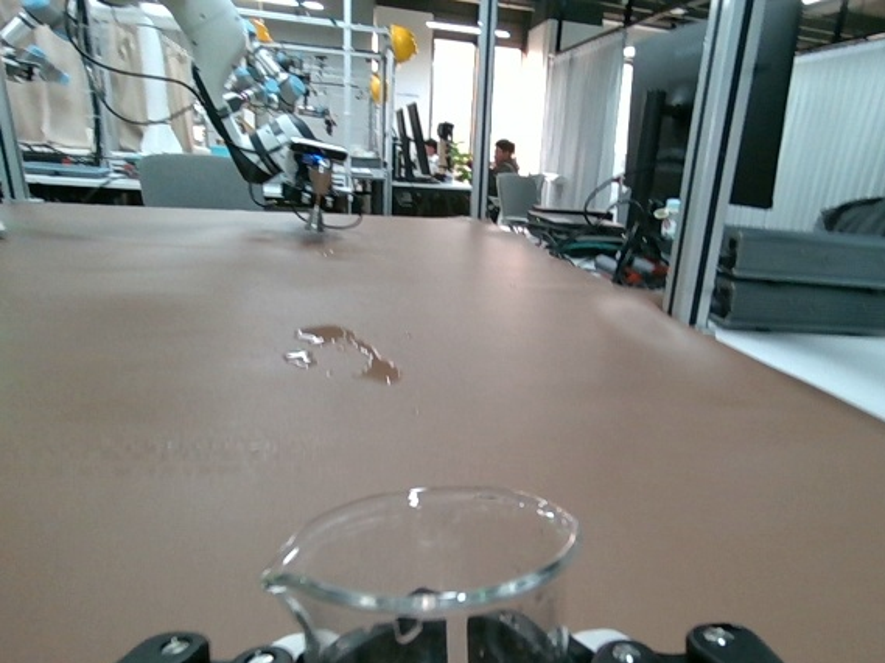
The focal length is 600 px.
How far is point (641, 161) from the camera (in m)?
1.19
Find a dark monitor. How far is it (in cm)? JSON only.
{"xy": [669, 58], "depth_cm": 119.9}
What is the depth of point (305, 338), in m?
0.57
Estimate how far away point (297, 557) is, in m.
0.12
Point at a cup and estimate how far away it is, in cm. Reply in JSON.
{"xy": [370, 575], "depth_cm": 14.0}
